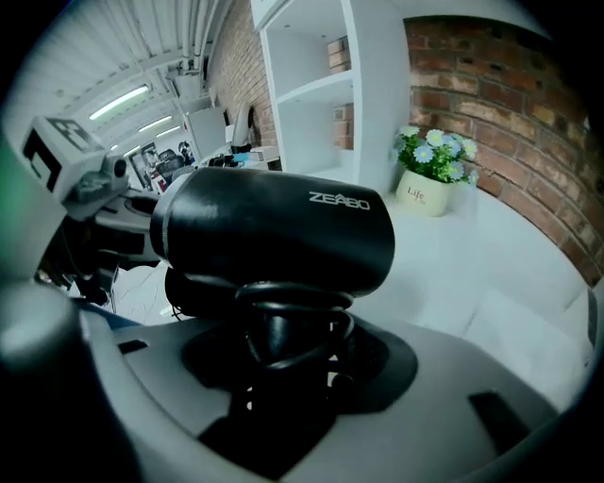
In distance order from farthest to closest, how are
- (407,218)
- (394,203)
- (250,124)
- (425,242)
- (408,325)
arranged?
(250,124)
(394,203)
(407,218)
(425,242)
(408,325)

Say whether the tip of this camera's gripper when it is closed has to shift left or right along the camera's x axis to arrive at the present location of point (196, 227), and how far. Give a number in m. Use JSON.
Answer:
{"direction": "left", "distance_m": 0.038}

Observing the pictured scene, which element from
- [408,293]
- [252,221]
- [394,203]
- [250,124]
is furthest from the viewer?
[250,124]

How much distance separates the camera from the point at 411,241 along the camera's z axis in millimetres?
208

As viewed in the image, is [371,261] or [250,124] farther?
[250,124]

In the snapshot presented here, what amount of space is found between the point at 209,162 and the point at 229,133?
67.1cm

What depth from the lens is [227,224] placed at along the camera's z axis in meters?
0.06

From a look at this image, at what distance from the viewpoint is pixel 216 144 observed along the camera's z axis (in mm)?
1670

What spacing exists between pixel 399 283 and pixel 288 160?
0.44 metres

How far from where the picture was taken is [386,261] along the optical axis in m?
0.06

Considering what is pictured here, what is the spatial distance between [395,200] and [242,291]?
37.1 centimetres

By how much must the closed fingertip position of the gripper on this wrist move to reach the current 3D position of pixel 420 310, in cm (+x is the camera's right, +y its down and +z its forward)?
(15.3, 3.7, 2.5)

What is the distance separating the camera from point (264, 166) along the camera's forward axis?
37.80 inches

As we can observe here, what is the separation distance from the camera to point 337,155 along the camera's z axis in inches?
19.79

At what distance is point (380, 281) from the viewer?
0.224 ft

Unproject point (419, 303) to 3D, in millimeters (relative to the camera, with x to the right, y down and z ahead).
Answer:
(149, 83, 138)

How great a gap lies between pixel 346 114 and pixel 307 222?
25.36 inches

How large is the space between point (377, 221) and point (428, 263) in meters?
0.20

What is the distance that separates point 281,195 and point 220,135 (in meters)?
2.42

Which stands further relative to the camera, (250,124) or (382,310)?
(250,124)

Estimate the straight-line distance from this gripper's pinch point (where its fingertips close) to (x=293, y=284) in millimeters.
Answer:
57

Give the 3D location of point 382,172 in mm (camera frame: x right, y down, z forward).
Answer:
(185, -145, 277)

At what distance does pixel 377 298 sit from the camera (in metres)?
0.16

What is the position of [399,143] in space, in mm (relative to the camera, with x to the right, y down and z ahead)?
(212, -199, 235)

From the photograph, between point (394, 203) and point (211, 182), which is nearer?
point (211, 182)

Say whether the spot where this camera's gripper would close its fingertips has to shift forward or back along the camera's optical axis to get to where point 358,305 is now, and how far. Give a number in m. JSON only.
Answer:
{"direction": "forward", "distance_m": 0.049}

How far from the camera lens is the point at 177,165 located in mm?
1789
